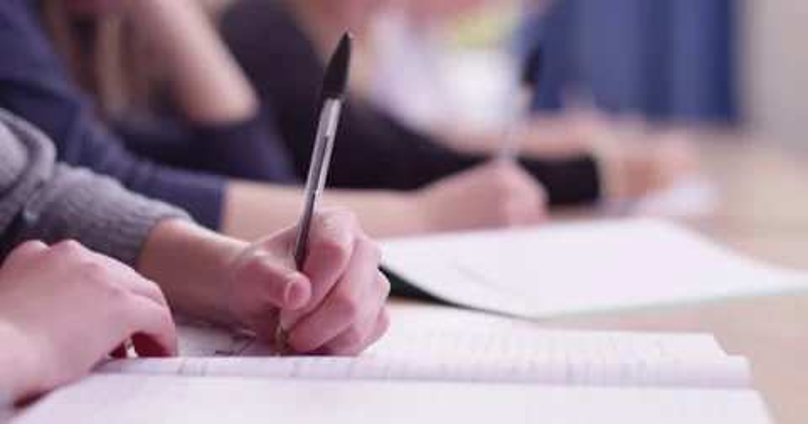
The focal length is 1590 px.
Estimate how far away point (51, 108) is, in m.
0.939
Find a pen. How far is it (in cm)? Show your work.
Pixel: (318, 159)
Edge pixels: (278, 354), (345, 34)
Size in the image = √((345 - 278)² + (354 - 34)²) = 327 px
Physical size ≈ 14.0 cm
Distance from the camera = focal length · physical size / size in the image = 1590 · 14.0 / 327 = 68.1 cm
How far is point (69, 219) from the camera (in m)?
0.794
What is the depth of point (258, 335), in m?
0.691
